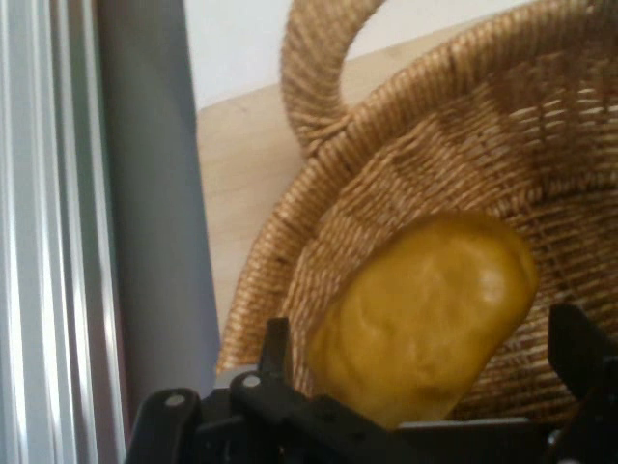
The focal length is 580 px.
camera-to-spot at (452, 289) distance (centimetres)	18.8
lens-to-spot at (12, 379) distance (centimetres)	40.7
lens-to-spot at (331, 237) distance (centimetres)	22.1
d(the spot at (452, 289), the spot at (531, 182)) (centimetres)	7.1
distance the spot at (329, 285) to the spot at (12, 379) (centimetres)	28.7
